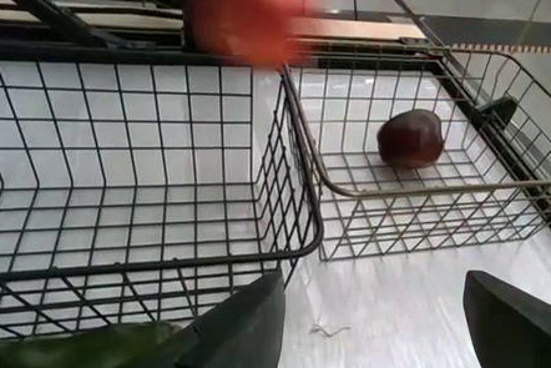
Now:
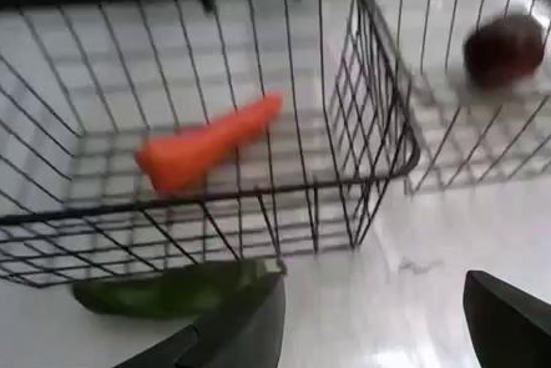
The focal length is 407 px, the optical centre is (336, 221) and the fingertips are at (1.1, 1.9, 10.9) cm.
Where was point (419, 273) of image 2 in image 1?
[328, 337]
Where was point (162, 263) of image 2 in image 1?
[75, 325]
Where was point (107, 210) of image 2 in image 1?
[25, 276]
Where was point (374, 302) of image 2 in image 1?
[285, 365]
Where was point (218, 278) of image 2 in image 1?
[131, 339]
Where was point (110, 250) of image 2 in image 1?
[20, 311]
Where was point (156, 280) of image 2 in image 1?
[65, 340]
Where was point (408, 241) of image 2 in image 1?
[319, 305]
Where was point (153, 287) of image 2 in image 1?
[61, 348]
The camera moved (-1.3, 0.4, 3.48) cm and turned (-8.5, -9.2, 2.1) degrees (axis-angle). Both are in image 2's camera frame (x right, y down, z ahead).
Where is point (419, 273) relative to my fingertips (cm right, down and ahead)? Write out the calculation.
Match in image 1: (328, 337)
Lens distortion: small
With the camera's turn undone = (328, 337) rotated by (8.5, 9.2, -2.1) degrees = (396, 274)
Disparity in x = 396 - 419 = -23 px
Pixels from centre = 396 - 336 = 60 px
Depth = (focal length × move right - pixels from centre × move ahead) / disparity = (407 × (-1.3) - 60 × 3.48) / (-23) = (-529.1 - 208.8) / (-23) = -737.9 / (-23) = 32.1 cm
Right of the camera = (x - centre x) × depth / focal length = (419 - 336) × 32.1 / 407 = 6.5 cm
Down from the camera = (y - centre y) × depth / focal length = (273 - 221) × 32.1 / 407 = 4.1 cm
From the fingertips = (right, down, depth) - fingertips = (6.5, 4.1, 32.1) - (1.1, 1.9, 10.9) = (5.4, 2.2, 21.2) cm
If I closed now, would that point be between the fingertips? no
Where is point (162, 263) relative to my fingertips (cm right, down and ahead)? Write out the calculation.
Match in image 1: (75, 325)
Lens distortion: small
With the camera's turn undone = (75, 325) rotated by (8.5, 9.2, -2.1) degrees = (167, 264)
Disparity in x = 167 - 162 = 5 px, too small to triangulate
Depth ≈ 31.2 cm
Right of the camera ≈ -13.5 cm
Down from the camera ≈ 3.2 cm
From the fingertips = (right, down, depth) - fingertips = (-13.5, 3.2, 31.2) - (1.1, 1.9, 10.9) = (-14.6, 1.3, 20.3) cm
If I closed now, would that point be between the fingertips? no
